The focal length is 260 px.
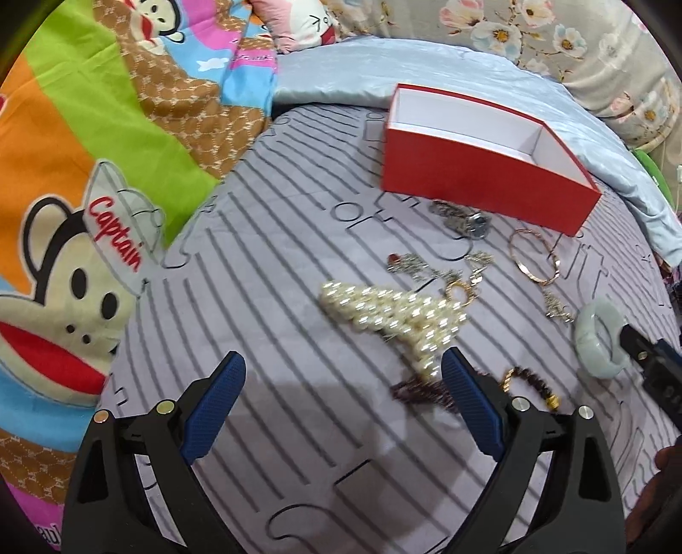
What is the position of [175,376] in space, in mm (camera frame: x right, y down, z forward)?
(-114, 68, 146)

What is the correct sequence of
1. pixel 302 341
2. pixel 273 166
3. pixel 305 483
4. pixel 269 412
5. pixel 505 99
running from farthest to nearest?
pixel 505 99 > pixel 273 166 > pixel 302 341 > pixel 269 412 > pixel 305 483

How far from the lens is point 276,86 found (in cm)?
36.5

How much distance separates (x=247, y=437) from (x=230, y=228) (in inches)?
6.67

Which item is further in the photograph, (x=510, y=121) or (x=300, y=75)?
(x=300, y=75)

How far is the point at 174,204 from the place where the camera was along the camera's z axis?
245 mm

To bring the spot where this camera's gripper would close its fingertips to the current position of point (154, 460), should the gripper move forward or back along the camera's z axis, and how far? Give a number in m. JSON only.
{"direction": "back", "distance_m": 0.088}

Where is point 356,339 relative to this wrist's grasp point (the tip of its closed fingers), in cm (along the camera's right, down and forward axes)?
(1.0, 0.4, 3.3)

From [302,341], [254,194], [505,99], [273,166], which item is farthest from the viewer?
[505,99]

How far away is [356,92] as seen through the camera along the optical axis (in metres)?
0.339

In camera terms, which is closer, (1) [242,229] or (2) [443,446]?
(2) [443,446]

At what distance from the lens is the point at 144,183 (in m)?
0.202

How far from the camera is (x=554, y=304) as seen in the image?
0.545 feet

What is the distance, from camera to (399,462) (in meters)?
0.119

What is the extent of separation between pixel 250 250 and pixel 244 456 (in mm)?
152

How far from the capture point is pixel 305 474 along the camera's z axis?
11.7 cm

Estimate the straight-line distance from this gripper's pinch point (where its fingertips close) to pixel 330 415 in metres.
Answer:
0.046

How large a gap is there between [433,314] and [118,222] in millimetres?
276

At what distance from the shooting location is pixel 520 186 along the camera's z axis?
0.611 ft

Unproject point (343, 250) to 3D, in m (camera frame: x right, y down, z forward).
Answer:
(0.002, -0.020, 0.200)

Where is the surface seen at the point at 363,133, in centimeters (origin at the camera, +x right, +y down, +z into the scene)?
(2.9, -18.8, 30.7)

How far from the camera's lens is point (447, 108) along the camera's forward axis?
29.3 cm

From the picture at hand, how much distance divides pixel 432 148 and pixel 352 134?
0.155 meters

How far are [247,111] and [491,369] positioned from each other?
0.468 metres

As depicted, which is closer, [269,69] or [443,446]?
[443,446]

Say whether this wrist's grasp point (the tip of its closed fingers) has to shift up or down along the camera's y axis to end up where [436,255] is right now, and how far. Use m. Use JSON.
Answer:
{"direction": "up", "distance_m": 0.051}

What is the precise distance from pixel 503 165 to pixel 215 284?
253 mm
